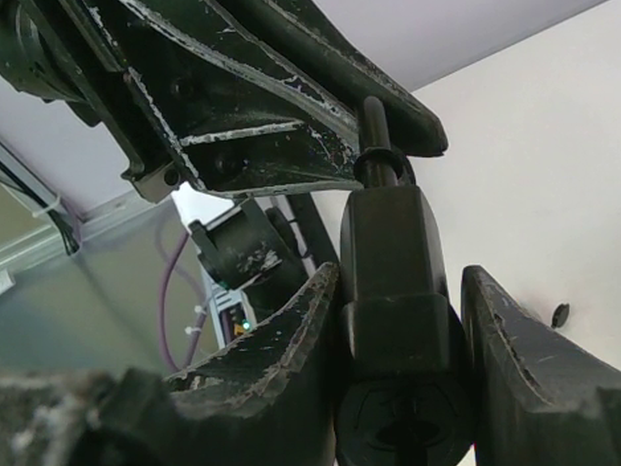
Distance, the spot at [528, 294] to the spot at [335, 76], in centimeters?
About 44.2 cm, straight-line.

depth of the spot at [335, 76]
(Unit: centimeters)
Around 17.0 cm.

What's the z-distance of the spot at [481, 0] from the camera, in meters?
I'd estimate 0.819 m.

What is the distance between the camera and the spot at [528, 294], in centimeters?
It's roughly 54.4 cm from the lens.

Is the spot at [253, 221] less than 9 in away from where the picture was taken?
no

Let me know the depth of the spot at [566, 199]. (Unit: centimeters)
59.3 cm from the camera.

